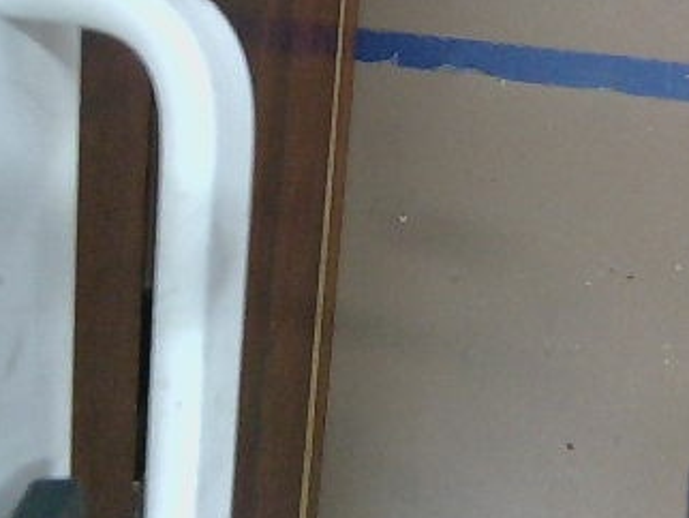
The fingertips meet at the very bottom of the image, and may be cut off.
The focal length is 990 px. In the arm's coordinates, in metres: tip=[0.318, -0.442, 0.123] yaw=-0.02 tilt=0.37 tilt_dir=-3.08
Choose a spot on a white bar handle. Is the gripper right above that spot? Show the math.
White bar handle: pixel (185, 326)
Spot straight below the gripper: (511, 289)
Error right in the image ≈ -0.012 m
Error up in the image ≈ 0.040 m, after correcting for the viewing angle (in raw pixels, the point is below the landing spot)
Image right, in the arm's axes = (cos(yaw), sin(yaw)) = (cos(-0.02), sin(-0.02)) = (1.000, -0.020)
Image up, in the arm's axes = (-sin(yaw), cos(yaw)) = (0.020, 1.000)
Move = error right × image right + error up × image up = -0.012 × (1.000, -0.020) + 0.040 × (0.020, 1.000) = (-0.011, 0.040) m
Goal = tip + move = (0.318, -0.442) + (-0.011, 0.040) = (0.307, -0.402) m
Length of the move = √((-0.011)² + 0.040²) = 0.041 m
Lined up (within 0.02 m)? 0.041 ≥ 0.02, so no
